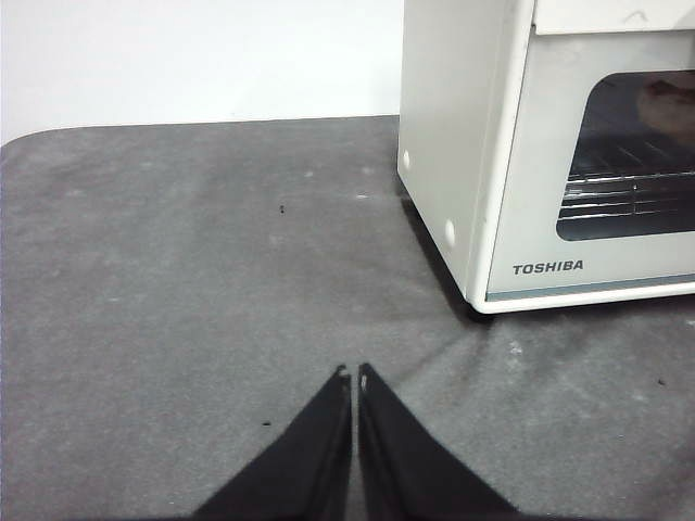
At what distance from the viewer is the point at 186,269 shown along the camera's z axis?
0.367 m

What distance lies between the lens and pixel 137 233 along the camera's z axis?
0.411 metres

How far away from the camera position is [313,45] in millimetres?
619

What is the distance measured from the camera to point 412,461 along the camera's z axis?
76mm

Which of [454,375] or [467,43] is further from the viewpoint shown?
[454,375]

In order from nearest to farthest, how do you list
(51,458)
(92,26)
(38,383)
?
(51,458)
(38,383)
(92,26)

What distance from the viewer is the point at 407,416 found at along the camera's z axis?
9.0 cm

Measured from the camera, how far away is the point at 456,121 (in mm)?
278

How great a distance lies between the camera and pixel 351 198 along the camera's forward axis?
0.467 meters

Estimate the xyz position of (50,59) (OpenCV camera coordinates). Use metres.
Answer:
(-0.365, -0.242, 0.591)

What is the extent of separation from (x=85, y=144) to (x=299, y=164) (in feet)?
0.876

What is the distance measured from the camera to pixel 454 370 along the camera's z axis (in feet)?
0.920

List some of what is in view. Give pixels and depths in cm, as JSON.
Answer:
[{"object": "oven", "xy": [510, 163], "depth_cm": 23.6}]

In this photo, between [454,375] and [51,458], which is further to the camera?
[454,375]

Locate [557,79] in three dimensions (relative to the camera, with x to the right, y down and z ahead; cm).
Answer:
(8.8, -7.9, 21.7)

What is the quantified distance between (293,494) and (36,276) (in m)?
0.366

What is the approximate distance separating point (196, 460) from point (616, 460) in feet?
0.645

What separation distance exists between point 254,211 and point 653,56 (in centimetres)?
32.1
